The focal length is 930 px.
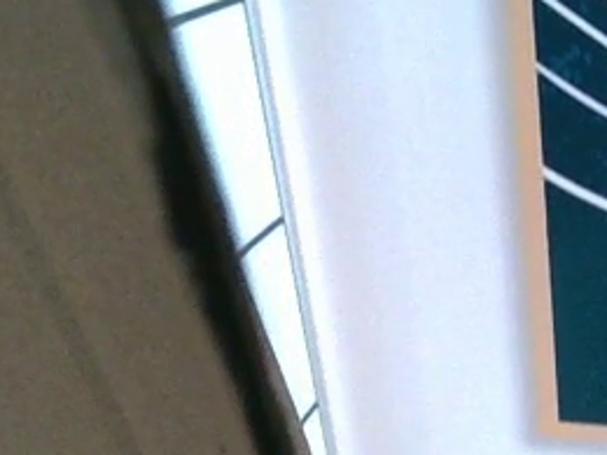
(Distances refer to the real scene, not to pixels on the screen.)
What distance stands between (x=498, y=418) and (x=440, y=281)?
0.266 ft

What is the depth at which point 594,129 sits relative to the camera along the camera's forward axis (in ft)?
1.31

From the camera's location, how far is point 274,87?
42.6 cm

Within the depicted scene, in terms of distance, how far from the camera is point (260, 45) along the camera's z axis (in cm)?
41.7

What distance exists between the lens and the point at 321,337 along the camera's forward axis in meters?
0.47

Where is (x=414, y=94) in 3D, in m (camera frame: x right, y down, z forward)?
(0.050, -0.059, 0.424)

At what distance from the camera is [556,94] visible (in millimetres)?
401

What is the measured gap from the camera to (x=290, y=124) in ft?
1.43

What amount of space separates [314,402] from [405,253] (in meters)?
0.09

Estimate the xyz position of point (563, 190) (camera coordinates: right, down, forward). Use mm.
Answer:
(116, -16, 415)

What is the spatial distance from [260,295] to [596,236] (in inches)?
6.05

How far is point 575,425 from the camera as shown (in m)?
0.46

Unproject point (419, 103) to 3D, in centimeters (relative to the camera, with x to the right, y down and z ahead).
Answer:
(5.3, -5.5, 42.6)

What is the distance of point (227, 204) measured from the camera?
15.26 inches

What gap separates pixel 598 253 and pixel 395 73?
0.12 metres

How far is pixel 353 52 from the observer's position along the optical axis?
0.43 meters

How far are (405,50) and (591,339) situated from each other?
16.1 cm

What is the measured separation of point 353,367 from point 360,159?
0.11 meters
